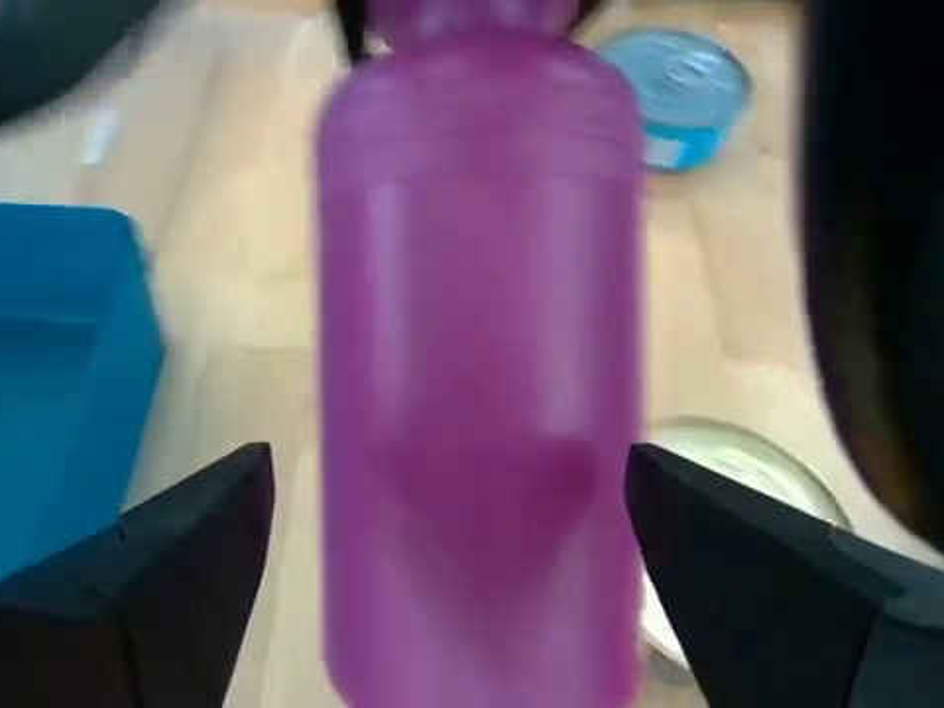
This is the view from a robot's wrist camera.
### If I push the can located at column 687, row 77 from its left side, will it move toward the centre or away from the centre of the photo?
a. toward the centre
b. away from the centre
b

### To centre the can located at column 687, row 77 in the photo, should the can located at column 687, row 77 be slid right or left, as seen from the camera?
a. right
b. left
b

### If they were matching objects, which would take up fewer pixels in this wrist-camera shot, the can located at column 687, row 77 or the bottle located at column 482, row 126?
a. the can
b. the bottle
a

